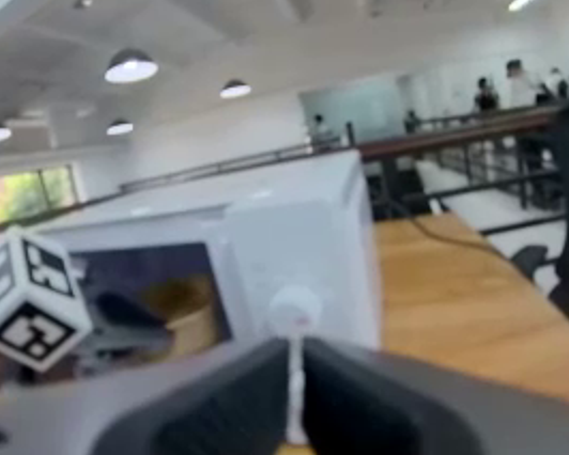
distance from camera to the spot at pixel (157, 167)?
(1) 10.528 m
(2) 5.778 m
(2) 5.778 m

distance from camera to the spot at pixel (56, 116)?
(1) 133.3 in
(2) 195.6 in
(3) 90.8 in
(2) 195.6 in

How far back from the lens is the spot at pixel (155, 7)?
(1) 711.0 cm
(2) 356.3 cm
(2) 356.3 cm

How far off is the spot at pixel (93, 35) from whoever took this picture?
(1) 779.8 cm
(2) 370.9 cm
(2) 370.9 cm

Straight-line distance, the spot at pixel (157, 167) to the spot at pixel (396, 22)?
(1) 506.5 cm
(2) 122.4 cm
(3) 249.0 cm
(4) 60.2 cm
(1) 506.5 cm

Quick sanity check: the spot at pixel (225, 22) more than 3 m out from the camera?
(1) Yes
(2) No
(1) Yes

